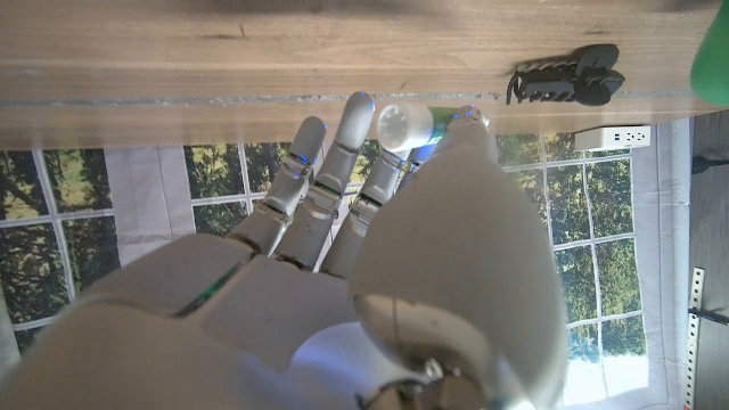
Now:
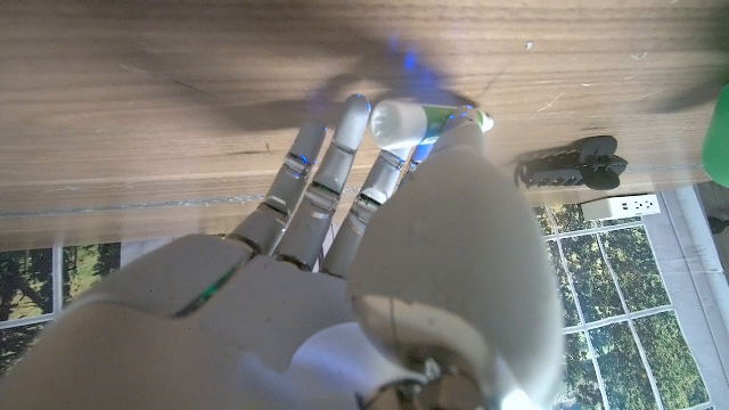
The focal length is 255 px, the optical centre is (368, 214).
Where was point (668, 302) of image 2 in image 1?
[631, 230]
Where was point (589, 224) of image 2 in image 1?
[578, 155]
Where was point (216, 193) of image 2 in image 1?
[194, 91]
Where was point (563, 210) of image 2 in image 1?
[556, 138]
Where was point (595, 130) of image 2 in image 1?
[598, 35]
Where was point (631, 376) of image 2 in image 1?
[582, 289]
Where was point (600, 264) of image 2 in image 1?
[579, 194]
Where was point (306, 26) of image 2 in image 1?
out of view
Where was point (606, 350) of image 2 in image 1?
[566, 268]
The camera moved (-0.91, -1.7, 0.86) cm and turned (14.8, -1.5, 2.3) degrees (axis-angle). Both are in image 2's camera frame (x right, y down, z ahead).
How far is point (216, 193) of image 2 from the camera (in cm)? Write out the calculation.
Same point in image 1: (194, 91)
Lens distortion: small, but non-square pixels can throw off triangulation
Depth: about 27.7 cm
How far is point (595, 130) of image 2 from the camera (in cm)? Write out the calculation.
Same point in image 1: (598, 35)
Lens distortion: small, but non-square pixels can throw off triangulation
Depth: about 21.9 cm
